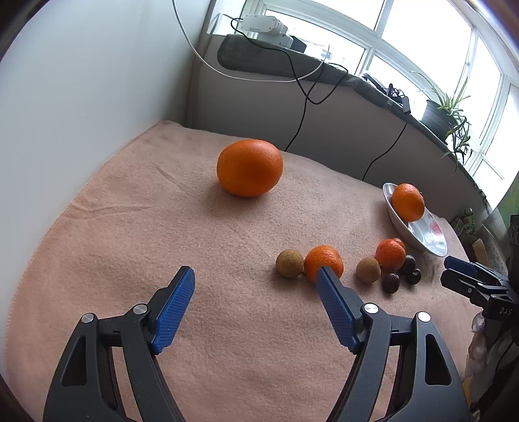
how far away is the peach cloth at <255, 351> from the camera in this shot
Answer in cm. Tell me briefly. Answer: The peach cloth at <255, 351> has a depth from the camera of 11.3cm.
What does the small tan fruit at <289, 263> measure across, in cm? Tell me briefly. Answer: The span of the small tan fruit at <289, 263> from edge to edge is 2.2cm.
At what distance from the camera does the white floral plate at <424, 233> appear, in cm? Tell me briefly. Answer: Looking through the camera, the white floral plate at <424, 233> is about 28.3cm away.
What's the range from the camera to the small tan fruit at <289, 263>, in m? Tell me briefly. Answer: Measured from the camera, the small tan fruit at <289, 263> is 0.154m away.
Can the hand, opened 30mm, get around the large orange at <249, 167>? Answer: No.
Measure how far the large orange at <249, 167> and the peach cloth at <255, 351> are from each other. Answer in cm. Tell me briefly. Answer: The estimated distance from the peach cloth at <255, 351> to the large orange at <249, 167> is 16.0cm.
